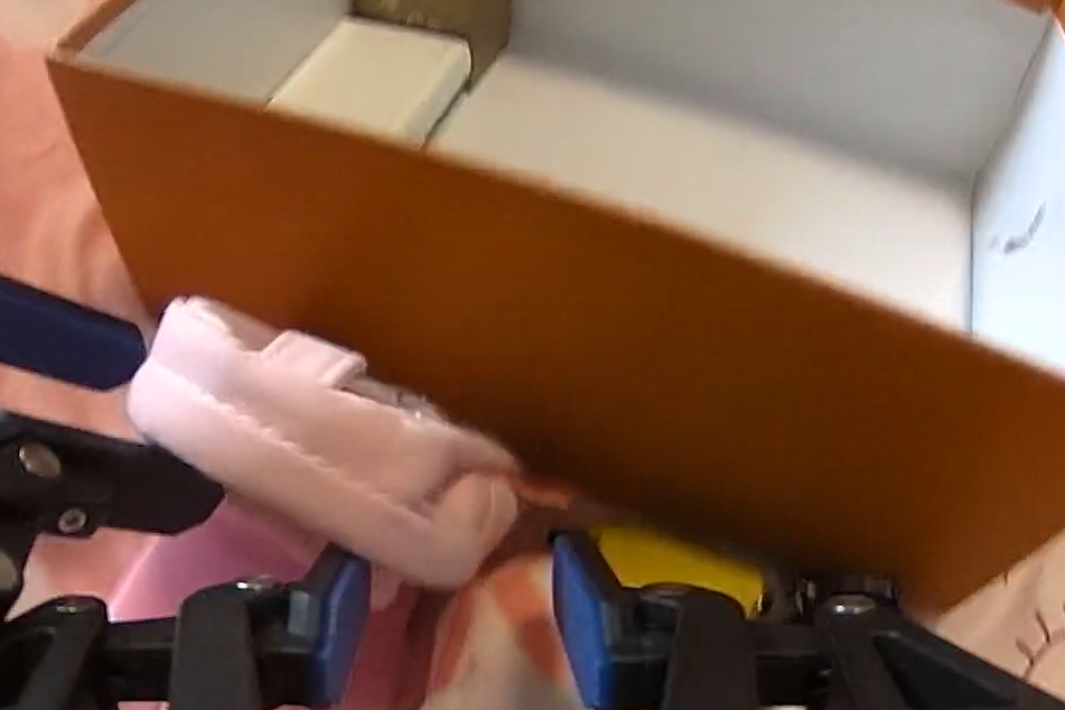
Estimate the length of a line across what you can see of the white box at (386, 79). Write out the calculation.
Actual size: about 6.5 cm
Edge pixels: (304, 60), (457, 96)
Apparent size = sqrt((457 - 304)^2 + (96 - 60)^2) = 157 px
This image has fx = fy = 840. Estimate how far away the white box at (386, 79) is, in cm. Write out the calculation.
Distance from the camera = focal length * actual size / apparent size = 840 * 6.5 / 157 = 34.8 cm
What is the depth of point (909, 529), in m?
0.197
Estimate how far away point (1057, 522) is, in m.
0.169
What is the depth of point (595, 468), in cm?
23.8
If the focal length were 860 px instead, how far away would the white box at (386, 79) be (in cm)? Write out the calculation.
Distance from the camera = focal length * actual size / apparent size = 860 * 6.5 / 157 = 35.6 cm
